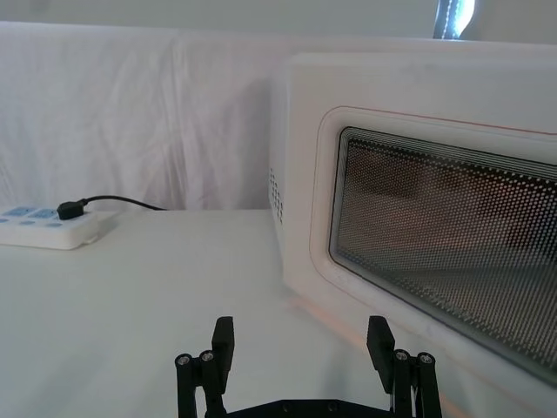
Q: Please report the distance between the lens and pixel [178, 229].
[a] 11.9 in
[b] 21.7 in
[c] 3.6 in
[d] 6.6 in
A: b
Q: Please report the distance between the lens and pixel [222, 217].
[a] 23.7 in
[b] 39.3 in
A: a
Q: Please report the distance between the lens and pixel [87, 126].
[a] 24.1 in
[b] 50.7 in
A: a
Q: Please report the distance between the lens and pixel [292, 392].
[a] 2.2 in
[b] 10.6 in
[c] 4.8 in
A: b
Q: Please report the distance between the lens and pixel [412, 168].
[a] 2.1 in
[b] 5.4 in
[c] 3.4 in
[d] 8.6 in
A: d
Q: Please report the distance between the lens and pixel [456, 20].
[a] 337.1 in
[b] 32.9 in
[c] 71.4 in
[d] 155.2 in
A: b
Q: Can you tell how far pixel [347, 184] is from the camera?
[a] 20.6 in
[b] 10.7 in
A: b
